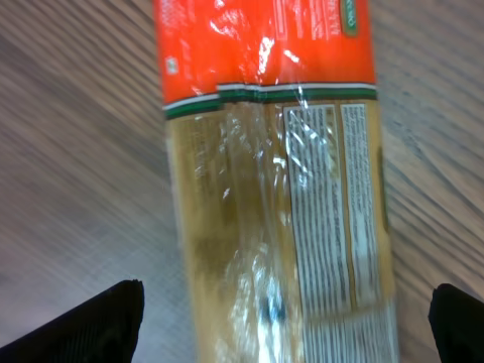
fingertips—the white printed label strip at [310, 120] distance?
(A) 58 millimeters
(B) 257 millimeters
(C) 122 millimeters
A
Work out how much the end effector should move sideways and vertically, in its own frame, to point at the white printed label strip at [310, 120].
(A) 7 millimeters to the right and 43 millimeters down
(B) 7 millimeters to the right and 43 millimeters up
B
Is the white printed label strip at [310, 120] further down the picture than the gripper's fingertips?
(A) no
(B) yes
A
